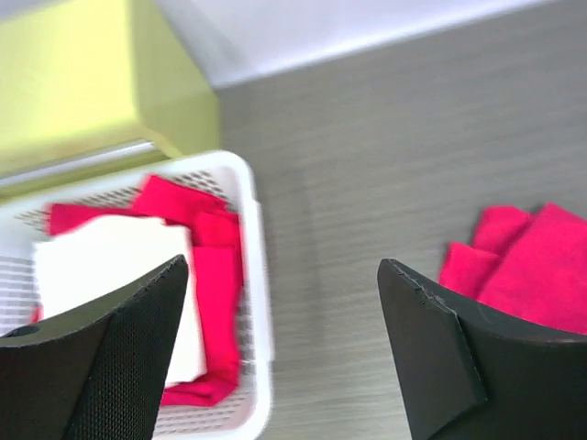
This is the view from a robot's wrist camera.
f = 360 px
more distant: the surface at (271, 78) or the surface at (145, 70): the surface at (271, 78)
the surface at (510, 196) depth from viewpoint: 38.4 centimetres
3D dist the surface at (497, 19) to the surface at (145, 70): 43.3 centimetres
sensor-to-surface at (497, 19) distance: 45.5 centimetres
estimated depth of the surface at (301, 136): 46.7 centimetres
the surface at (318, 216) depth value: 42.7 centimetres
the surface at (547, 66) distance to camera: 42.0 centimetres
